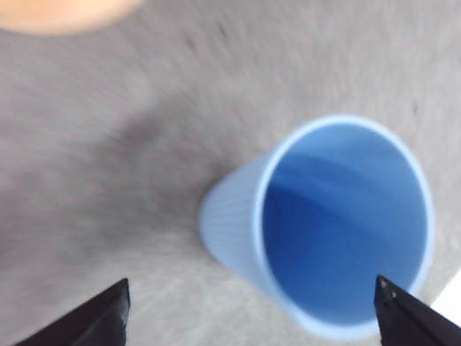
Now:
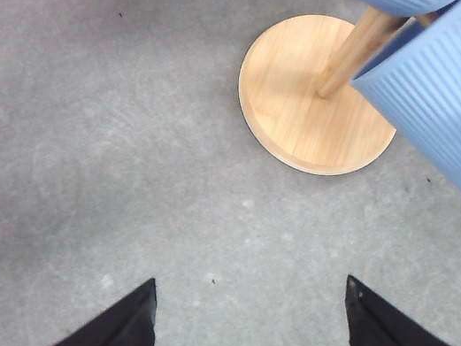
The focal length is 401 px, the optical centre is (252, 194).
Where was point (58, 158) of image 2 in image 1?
out of view
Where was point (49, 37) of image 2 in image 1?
out of view
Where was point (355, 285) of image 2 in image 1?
on the gripper
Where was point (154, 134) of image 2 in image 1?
out of view
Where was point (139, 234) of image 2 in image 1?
out of view
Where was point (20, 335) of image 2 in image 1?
out of view
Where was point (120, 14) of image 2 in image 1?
out of view
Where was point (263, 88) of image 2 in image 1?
out of view
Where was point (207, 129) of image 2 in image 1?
out of view
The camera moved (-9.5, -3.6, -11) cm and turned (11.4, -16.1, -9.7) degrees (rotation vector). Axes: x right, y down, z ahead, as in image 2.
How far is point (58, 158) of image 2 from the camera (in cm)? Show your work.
Match in image 1: out of view, so can't triangulate
Estimated depth ≈ 32.3 cm
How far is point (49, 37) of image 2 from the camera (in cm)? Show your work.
Match in image 1: out of view, so can't triangulate
Estimated depth ≈ 34.2 cm
